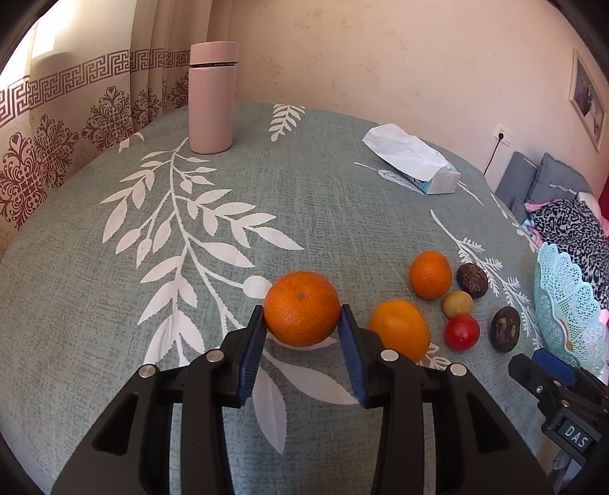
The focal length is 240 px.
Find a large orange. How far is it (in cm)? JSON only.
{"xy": [301, 303], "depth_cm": 10.4}
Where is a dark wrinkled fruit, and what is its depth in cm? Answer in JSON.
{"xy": [472, 281], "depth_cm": 17.4}
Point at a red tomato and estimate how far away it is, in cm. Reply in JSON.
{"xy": [461, 332], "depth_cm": 13.4}
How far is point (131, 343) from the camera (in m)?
0.108
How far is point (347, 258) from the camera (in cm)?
19.1
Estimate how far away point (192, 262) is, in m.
0.160
